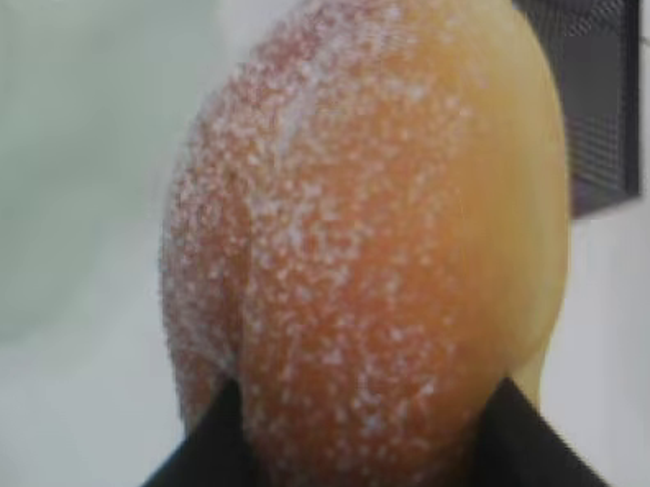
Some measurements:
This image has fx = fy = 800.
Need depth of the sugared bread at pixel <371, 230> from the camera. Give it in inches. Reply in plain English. 3.3 inches.
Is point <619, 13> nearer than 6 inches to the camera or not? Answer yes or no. no
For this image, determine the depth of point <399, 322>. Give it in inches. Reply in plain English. 3.3 inches or so.
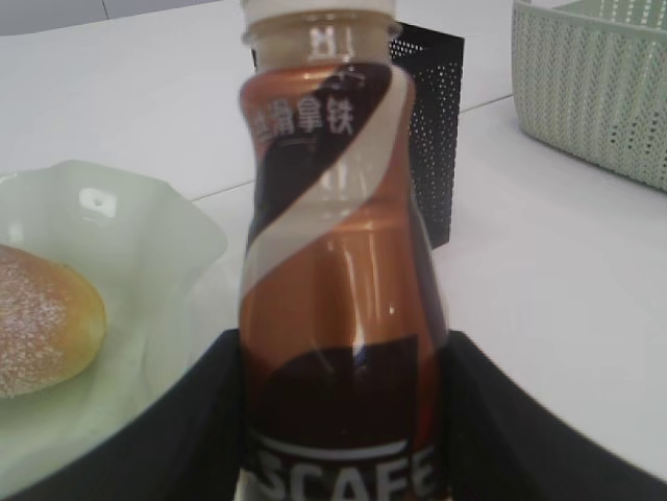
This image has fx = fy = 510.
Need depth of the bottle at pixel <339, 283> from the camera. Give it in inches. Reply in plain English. 3.7 inches.
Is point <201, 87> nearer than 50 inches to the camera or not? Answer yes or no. yes
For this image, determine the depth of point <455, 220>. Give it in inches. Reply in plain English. 12.2 inches or so.
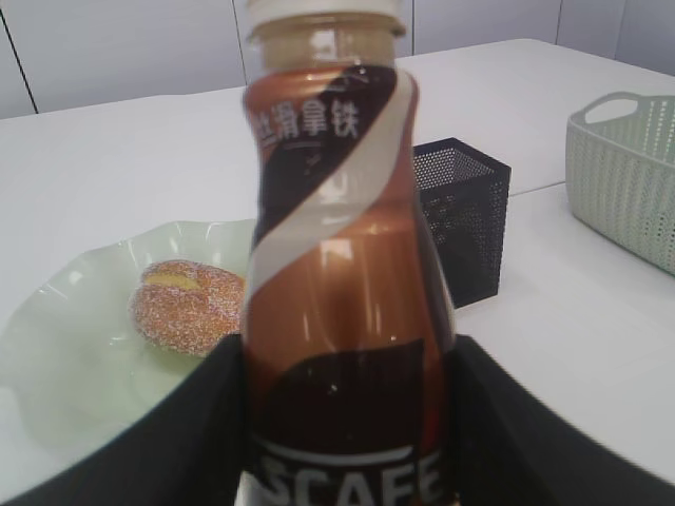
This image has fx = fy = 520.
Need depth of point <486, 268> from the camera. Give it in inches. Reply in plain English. 15.6 inches.
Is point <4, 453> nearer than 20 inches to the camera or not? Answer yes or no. yes
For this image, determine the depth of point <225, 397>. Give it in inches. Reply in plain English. 3.7 inches or so.
